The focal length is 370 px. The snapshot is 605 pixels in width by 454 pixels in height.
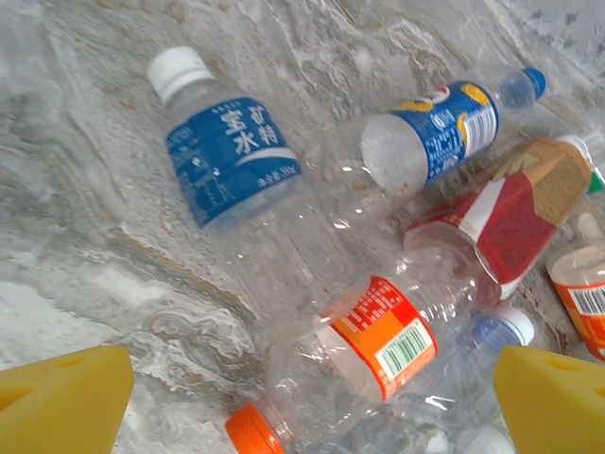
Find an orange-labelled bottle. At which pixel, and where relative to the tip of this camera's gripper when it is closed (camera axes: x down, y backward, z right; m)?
(378, 335), offset (0.020, -0.096, 0.035)

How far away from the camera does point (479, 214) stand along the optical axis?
0.220 m

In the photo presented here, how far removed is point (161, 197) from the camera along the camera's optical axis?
8.47 inches

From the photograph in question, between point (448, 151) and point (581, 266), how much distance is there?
160 millimetres

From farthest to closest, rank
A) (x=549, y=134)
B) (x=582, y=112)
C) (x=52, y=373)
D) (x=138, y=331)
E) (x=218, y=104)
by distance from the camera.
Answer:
(x=582, y=112) → (x=549, y=134) → (x=138, y=331) → (x=218, y=104) → (x=52, y=373)

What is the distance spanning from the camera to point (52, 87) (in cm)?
20.4

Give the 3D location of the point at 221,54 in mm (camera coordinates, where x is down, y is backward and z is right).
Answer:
(-116, -247, -57)

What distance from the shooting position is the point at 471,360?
27.5 cm

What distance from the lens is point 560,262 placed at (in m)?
0.309

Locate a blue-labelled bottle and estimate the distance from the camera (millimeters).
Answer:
(232, 156), 172 millimeters

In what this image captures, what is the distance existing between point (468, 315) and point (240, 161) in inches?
6.30

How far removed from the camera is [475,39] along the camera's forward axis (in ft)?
1.145

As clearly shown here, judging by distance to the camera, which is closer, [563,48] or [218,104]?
[218,104]

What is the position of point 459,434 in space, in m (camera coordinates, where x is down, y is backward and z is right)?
(0.146, -0.259, 0.108)

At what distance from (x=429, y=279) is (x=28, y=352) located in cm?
20.8

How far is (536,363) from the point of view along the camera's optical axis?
0.078m

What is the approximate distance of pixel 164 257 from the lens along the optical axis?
8.24 inches

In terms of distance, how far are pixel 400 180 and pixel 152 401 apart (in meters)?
0.179

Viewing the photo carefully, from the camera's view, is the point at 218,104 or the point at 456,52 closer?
the point at 218,104
